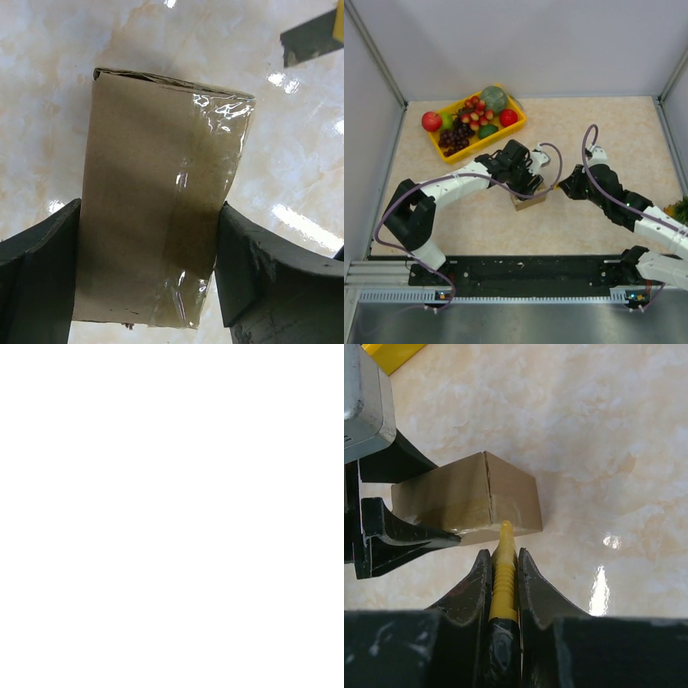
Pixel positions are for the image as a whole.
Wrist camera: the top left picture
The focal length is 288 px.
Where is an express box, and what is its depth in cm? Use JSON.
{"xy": [156, 160], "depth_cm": 11.1}
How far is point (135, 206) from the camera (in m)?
0.115
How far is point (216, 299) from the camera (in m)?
0.259
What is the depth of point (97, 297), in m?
0.124
